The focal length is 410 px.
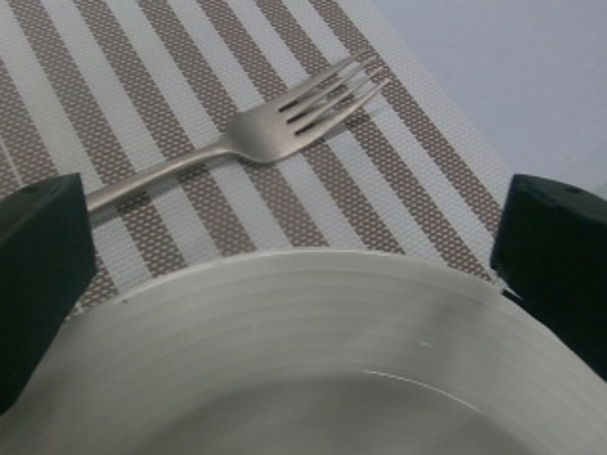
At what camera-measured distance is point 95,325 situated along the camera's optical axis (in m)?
0.087

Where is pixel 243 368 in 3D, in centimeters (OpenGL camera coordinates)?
(-1.5, -3.4, -9.8)

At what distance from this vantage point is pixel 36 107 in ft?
0.460

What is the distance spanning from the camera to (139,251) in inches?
5.16

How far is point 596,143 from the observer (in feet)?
0.611

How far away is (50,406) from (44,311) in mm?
29

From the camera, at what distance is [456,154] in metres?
0.170

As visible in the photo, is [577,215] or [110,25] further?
[110,25]

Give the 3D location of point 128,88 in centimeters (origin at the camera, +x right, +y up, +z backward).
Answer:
(-6.7, 5.3, -15.1)

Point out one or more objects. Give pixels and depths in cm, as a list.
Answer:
- steel fork [274,129]: 15.5 cm
- white plate [293,332]: 10.1 cm
- striped placemat [8,105]: 13.8 cm

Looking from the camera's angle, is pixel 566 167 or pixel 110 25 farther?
pixel 566 167

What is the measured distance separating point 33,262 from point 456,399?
0.102 metres

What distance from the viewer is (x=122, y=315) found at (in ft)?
0.291

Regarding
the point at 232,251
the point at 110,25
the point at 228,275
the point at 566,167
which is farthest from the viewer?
the point at 566,167

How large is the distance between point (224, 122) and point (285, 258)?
76 mm

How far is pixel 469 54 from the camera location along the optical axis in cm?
19.1

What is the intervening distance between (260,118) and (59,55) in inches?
3.18

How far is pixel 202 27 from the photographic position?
0.549 ft
